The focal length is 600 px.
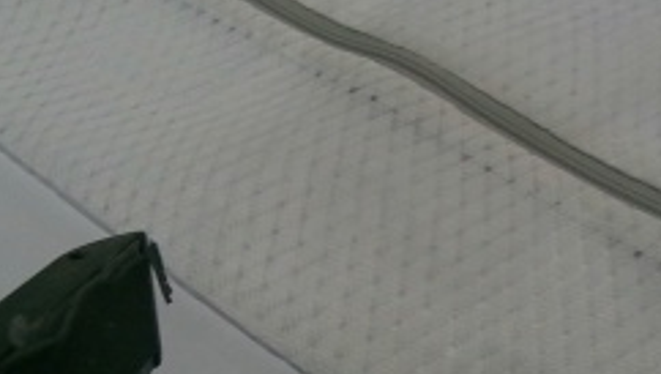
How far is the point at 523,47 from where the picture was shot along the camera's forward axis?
0.615 feet

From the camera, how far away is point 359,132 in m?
0.17

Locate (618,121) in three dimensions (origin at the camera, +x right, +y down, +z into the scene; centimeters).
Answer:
(8.6, -2.0, 17.1)

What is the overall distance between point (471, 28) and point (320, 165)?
0.07m

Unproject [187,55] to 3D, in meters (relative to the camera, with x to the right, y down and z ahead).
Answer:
(-0.046, -0.042, 0.199)

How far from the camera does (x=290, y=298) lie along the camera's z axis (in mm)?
151

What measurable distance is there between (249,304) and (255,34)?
9.5cm

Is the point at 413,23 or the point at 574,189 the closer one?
the point at 574,189

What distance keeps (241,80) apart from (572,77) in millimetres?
103

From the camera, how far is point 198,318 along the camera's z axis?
150 mm

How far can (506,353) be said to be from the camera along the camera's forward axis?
0.14 m

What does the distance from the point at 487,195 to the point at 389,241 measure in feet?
0.10

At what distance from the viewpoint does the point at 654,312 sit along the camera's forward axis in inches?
5.48

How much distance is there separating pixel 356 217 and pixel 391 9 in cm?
8.1

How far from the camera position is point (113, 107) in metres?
0.19

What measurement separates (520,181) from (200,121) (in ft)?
0.31

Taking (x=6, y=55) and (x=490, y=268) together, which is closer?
(x=490, y=268)

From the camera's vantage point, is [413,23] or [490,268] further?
[413,23]

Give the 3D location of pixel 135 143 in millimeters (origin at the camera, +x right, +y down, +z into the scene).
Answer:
(-57, -12, 180)

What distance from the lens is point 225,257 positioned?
158 mm

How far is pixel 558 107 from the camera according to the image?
17.4 centimetres
